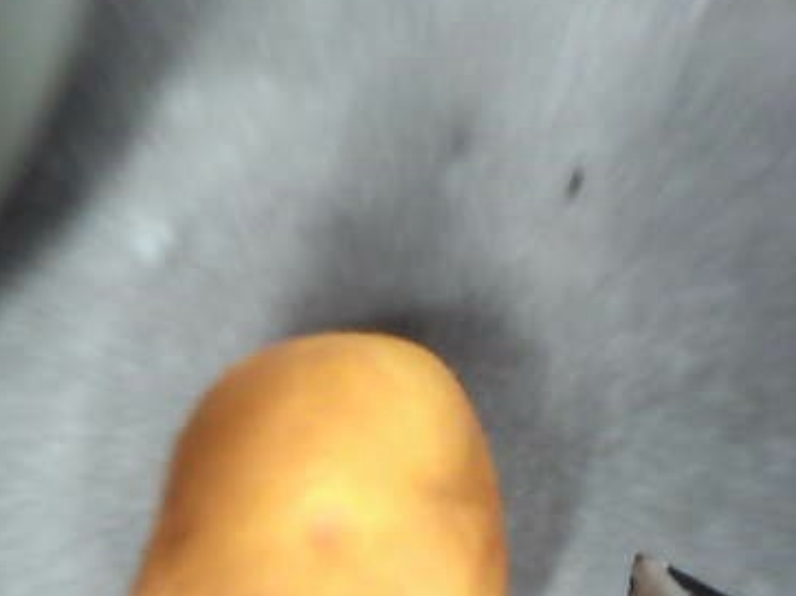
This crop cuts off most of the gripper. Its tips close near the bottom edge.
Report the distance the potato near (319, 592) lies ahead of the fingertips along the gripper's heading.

roughly 1.0 cm

